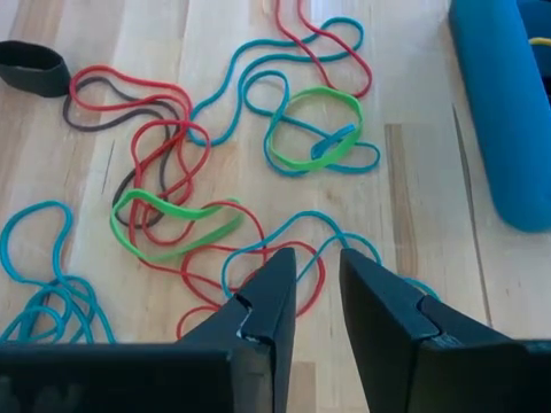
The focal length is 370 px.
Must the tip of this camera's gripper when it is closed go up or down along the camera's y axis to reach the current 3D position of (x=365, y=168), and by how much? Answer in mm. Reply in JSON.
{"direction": "up", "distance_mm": 40}

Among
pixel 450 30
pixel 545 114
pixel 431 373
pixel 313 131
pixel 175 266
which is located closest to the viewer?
pixel 431 373

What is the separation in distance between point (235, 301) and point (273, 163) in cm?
15.2

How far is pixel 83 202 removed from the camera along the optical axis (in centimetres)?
21.8

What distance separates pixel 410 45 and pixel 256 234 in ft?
0.537

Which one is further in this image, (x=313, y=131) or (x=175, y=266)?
(x=313, y=131)

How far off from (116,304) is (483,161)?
0.721ft

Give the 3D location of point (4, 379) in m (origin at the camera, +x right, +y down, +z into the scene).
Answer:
(-0.025, 0.016, 0.035)

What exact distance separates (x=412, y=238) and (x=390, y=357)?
0.142 metres

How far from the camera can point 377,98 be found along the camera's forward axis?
23.2 cm

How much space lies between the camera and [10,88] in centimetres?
24.8

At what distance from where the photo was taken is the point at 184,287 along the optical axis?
7.82 inches

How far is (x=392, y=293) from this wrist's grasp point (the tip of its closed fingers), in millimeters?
34

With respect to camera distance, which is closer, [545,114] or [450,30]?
[545,114]

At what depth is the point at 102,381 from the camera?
0.114 feet

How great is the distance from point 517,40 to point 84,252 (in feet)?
0.794

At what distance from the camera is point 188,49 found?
0.252 m

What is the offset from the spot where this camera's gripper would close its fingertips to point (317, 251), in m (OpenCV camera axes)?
(0.008, 0.006, 0.089)

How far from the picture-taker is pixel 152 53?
25.3 centimetres

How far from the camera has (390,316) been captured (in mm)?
69

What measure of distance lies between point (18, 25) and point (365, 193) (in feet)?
0.876

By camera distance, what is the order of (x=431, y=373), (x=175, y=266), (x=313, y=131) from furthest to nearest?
(x=313, y=131) > (x=175, y=266) > (x=431, y=373)

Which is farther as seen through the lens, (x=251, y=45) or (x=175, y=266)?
(x=251, y=45)

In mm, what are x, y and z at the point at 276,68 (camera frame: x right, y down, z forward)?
(1, -90, 243)

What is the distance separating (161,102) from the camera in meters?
0.237

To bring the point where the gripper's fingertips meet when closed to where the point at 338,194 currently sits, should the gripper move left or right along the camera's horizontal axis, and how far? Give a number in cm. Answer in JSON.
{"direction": "right", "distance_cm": 2.1}

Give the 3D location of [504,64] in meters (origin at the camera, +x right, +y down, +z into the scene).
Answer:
(0.113, -0.070, 0.177)
